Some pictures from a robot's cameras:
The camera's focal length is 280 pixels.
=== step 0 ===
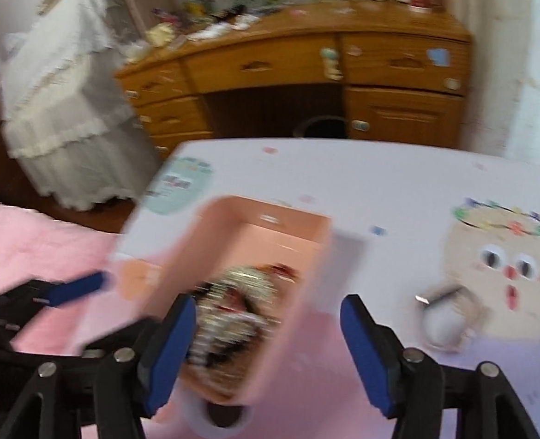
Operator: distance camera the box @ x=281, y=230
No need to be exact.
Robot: 294 mm
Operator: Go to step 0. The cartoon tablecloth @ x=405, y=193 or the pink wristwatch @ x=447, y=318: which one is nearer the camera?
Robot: the pink wristwatch
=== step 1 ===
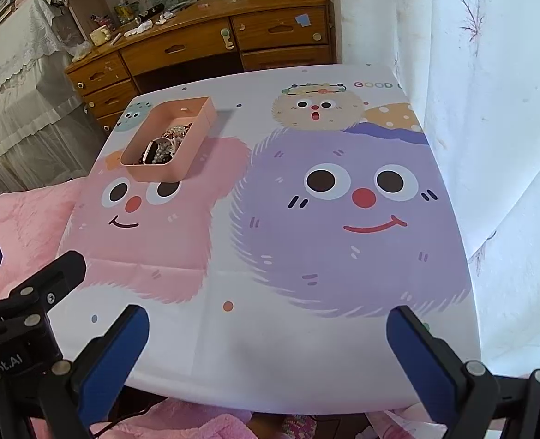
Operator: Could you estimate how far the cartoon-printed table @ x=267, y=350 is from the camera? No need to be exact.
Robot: 286 mm
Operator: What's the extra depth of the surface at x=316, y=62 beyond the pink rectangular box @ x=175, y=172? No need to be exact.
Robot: 513 mm
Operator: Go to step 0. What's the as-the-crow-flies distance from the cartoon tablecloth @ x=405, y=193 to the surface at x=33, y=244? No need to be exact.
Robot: 963 mm
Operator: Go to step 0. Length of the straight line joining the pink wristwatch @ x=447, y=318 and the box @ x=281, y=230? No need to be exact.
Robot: 186 mm
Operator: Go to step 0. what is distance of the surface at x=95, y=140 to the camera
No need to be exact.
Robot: 1069 mm
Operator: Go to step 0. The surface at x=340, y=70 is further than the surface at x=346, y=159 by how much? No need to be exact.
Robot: 308 mm
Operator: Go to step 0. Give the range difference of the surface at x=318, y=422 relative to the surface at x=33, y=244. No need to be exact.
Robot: -472 mm
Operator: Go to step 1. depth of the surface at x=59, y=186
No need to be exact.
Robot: 732 mm
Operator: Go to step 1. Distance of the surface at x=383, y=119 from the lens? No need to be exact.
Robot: 447 mm
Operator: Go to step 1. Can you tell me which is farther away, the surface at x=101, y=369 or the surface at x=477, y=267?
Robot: the surface at x=477, y=267
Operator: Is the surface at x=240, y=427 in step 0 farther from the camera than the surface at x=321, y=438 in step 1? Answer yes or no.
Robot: no
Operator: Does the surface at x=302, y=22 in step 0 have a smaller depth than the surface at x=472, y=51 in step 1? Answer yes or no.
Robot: no
